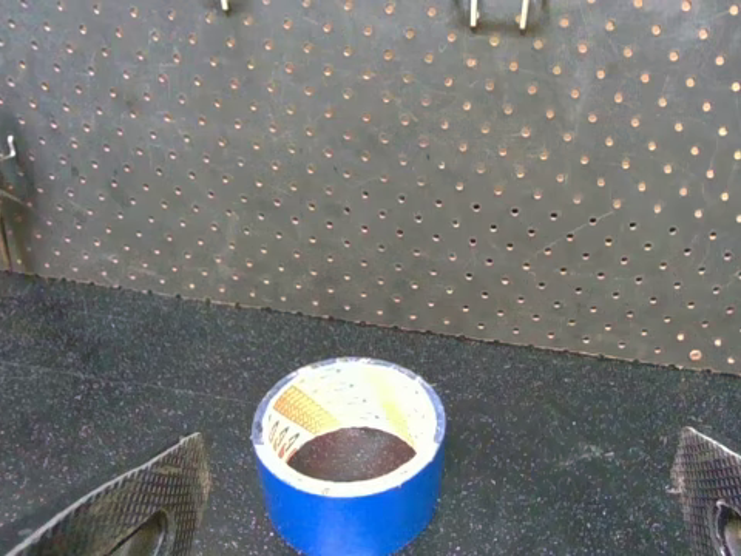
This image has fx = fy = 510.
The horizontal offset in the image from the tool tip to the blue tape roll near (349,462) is 0.054 m left.
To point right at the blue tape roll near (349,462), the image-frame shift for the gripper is down.
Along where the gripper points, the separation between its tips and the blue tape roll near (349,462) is 0.126 m.
